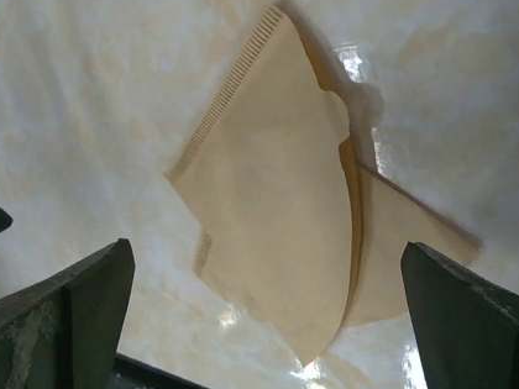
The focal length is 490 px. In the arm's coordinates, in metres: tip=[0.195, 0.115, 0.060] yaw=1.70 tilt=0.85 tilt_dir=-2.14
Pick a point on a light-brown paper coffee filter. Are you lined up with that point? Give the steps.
Light-brown paper coffee filter: at (260, 174)
Where the gripper would land if lowered straight down: (347, 207)
Error right in the image: about -0.047 m
Error up in the image: about 0.001 m
Image right, in the arm's axes = (cos(yaw), sin(yaw)) = (cos(1.70), sin(1.70)) = (-0.129, 0.992)
Image up, in the arm's axes = (-sin(yaw), cos(yaw)) = (-0.992, -0.129)
Move = error right * image right + error up * image up = -0.047 * (-0.129, 0.992) + 0.001 * (-0.992, -0.129) = (0.005, -0.047) m
New position = tip + move = (0.195, 0.115) + (0.005, -0.047) = (0.200, 0.068) m
Distance to move = sqrt(0.005^2 + (-0.047)^2) = 0.047 m
Lined up (within 0.02 m)? 0.047 >= 0.02, so no
